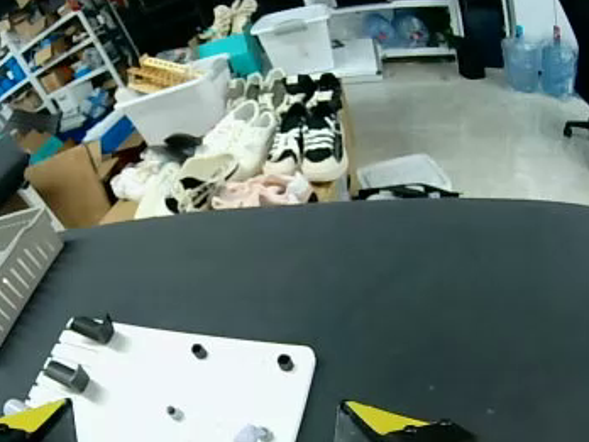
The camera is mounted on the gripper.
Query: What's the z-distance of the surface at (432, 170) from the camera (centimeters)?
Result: About 159.5 cm
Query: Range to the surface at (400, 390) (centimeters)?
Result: About 24.2 cm
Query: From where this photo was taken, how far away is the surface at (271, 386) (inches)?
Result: About 10.1 in
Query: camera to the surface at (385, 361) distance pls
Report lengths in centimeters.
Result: About 26.3 cm
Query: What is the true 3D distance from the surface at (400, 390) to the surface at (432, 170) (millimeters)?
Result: About 1515 mm
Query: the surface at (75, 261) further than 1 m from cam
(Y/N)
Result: N
